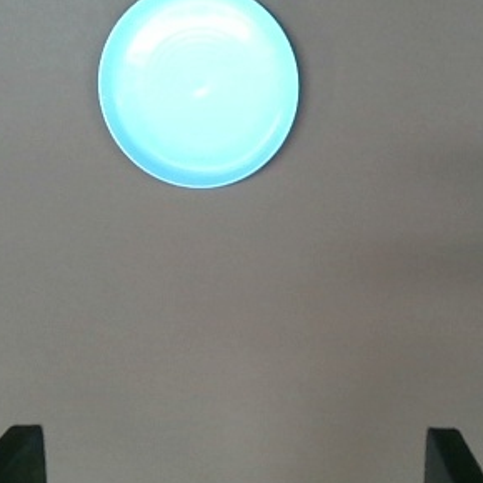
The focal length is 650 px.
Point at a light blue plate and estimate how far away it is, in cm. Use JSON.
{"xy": [197, 64], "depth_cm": 59.6}
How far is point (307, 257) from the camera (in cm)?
63.6
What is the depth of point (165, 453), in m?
0.696
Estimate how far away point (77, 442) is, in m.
0.701
